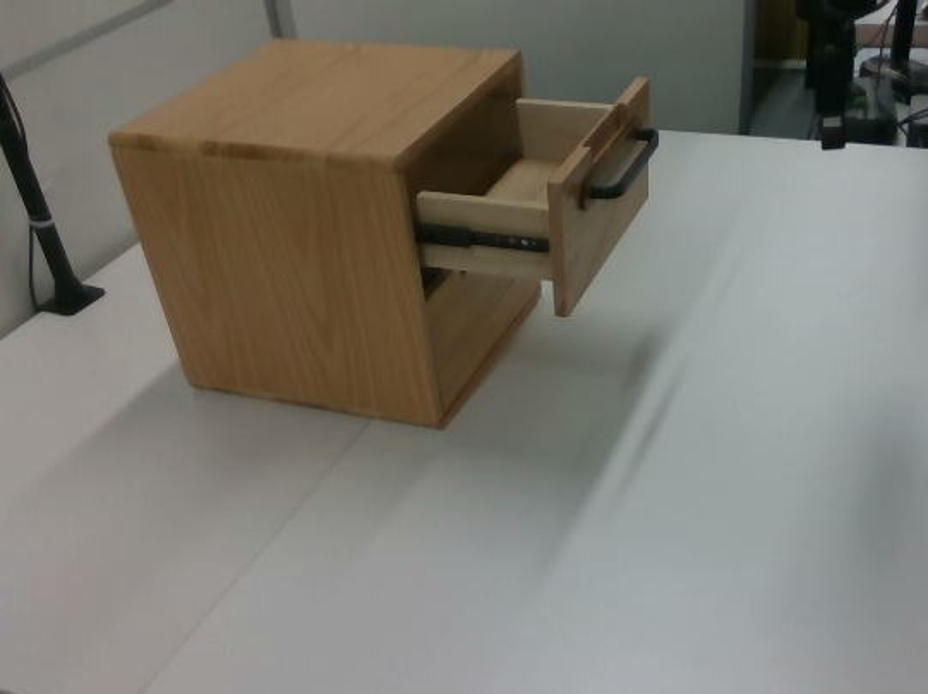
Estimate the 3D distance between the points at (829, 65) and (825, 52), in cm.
1.2
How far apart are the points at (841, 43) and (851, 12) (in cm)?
2.7
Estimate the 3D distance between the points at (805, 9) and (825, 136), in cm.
11.4
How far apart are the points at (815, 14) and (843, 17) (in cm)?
2.4
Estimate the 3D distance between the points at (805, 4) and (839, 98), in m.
0.089
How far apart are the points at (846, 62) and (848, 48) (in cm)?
1.3
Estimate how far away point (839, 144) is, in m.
0.979
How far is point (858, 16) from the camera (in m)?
0.928
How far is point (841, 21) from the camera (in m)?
0.928
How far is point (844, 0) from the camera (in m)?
0.917
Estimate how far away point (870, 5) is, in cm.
93.0
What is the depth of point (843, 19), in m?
0.927
